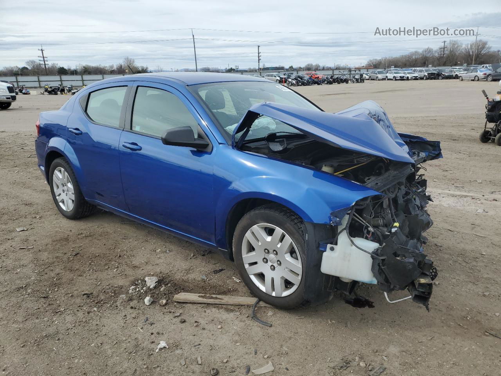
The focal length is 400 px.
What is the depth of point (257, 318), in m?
3.020
